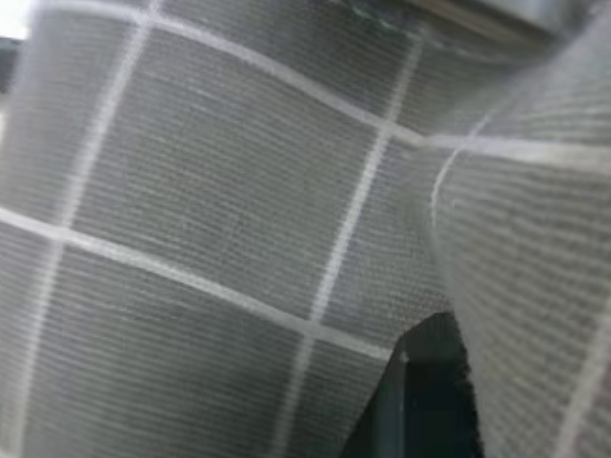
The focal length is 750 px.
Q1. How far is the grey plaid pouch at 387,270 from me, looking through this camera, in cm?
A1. 9.2

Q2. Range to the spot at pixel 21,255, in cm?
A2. 9.6

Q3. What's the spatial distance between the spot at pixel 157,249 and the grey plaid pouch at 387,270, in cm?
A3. 2.7

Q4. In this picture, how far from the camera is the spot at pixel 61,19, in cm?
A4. 9.9

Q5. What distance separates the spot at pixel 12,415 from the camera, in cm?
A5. 9.5

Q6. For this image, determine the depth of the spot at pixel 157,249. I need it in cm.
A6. 9.1

